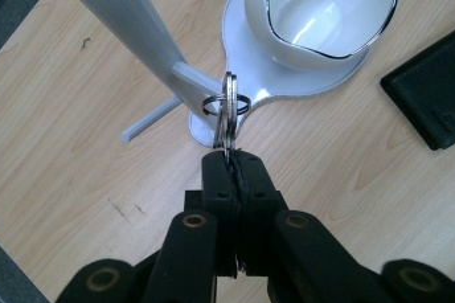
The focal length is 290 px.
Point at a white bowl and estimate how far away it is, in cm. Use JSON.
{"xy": [314, 33], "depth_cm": 31.4}
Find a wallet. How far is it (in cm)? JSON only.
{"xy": [431, 86], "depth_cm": 28.9}
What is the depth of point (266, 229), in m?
0.08
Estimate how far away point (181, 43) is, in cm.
35.3
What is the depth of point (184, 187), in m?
0.34
